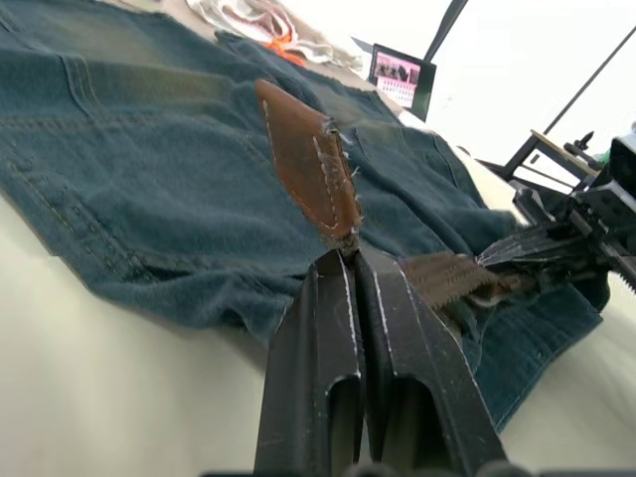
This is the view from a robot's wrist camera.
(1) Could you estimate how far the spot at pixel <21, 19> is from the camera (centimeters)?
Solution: roughly 28.5 cm
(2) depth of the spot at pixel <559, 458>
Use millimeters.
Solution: roughly 200 mm
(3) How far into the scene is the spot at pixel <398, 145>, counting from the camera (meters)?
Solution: roughly 0.477 m
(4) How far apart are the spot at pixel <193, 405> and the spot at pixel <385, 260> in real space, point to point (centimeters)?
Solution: roughly 9.6 cm
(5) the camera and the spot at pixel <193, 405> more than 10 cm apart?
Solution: yes
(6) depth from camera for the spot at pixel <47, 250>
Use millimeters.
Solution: roughly 153 mm
